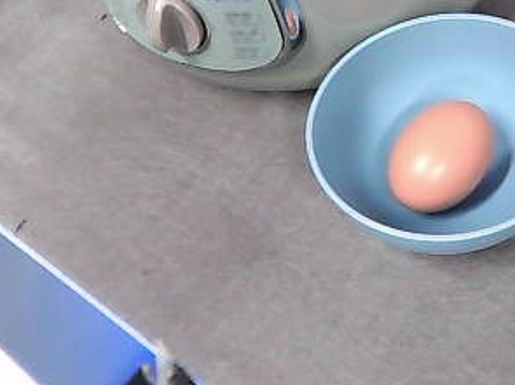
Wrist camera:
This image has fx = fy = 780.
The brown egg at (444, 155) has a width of 0.042 m.
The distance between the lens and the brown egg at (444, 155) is 0.364 m.
